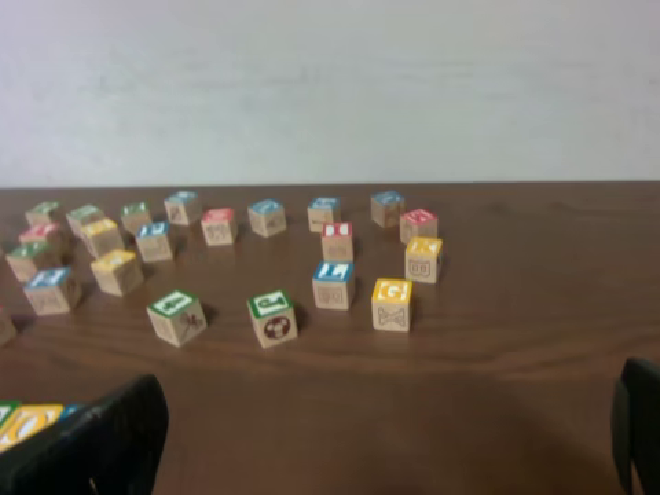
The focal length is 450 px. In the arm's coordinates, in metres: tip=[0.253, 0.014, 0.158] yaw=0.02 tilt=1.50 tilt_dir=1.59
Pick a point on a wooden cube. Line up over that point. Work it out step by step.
Wooden cube: pixel (272, 318)
Spot straight below the gripper: below the image
Error right in the image ≈ -0.090 m
Error up in the image ≈ 0.205 m
Image right, in the arm's axes = (cos(yaw), sin(yaw)) = (cos(0.02), sin(0.02)) = (1.000, 0.020)
Image up, in the arm's axes = (-sin(yaw), cos(yaw)) = (-0.020, 1.000)
Move = error right × image right + error up × image up = -0.090 × (1.000, 0.020) + 0.205 × (-0.020, 1.000) = (-0.094, 0.203) m
New position = tip + move = (0.253, 0.014) + (-0.094, 0.203) = (0.159, 0.217) m
Length of the move = √((-0.094)² + 0.203²) = 0.224 m
Lined up before the move (within 0.02 m)? 0.224 ≥ 0.02, so no
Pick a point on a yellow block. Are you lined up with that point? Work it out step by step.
Yellow block: pixel (32, 418)
Spot straight below the gripper: below the image
Error right in the image ≈ -0.216 m
Error up in the image ≈ 0.114 m
Image right, in the arm's axes = (cos(yaw), sin(yaw)) = (cos(0.02), sin(0.02)) = (1.000, 0.020)
Image up, in the arm's axes = (-sin(yaw), cos(yaw)) = (-0.020, 1.000)
Move = error right × image right + error up × image up = -0.216 × (1.000, 0.020) + 0.114 × (-0.020, 1.000) = (-0.218, 0.110) m
New position = tip + move = (0.253, 0.014) + (-0.218, 0.110) = (0.035, 0.124) m
Length of the move = √((-0.218)² + 0.110²) = 0.244 m
Lined up (within 0.02 m)? 0.244 ≥ 0.02, so no
